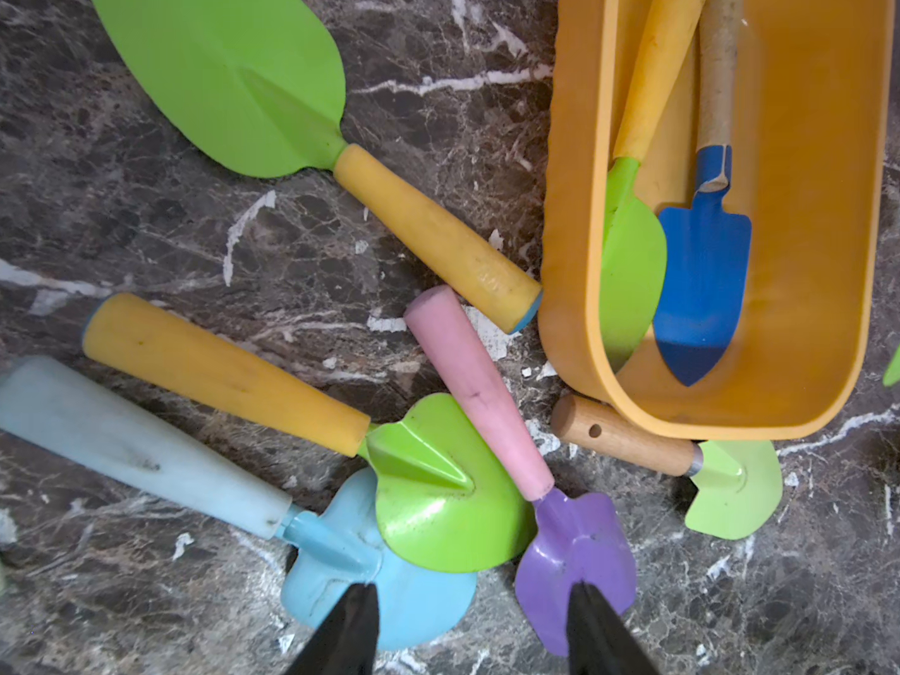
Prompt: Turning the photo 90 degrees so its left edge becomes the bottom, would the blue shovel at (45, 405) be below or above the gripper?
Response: Below

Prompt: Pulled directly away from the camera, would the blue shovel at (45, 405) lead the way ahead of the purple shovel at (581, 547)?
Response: No

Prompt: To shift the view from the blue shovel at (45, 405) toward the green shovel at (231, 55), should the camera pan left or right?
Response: Right

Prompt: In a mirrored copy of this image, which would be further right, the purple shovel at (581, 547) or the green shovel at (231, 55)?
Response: The green shovel

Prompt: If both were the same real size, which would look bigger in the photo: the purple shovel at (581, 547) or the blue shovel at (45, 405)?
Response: The blue shovel

